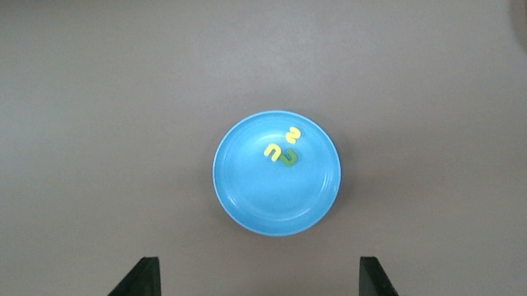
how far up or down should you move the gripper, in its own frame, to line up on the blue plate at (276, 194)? down 0.063 m
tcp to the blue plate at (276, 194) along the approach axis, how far 0.376 m
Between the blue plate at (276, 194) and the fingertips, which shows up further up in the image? the blue plate at (276, 194)
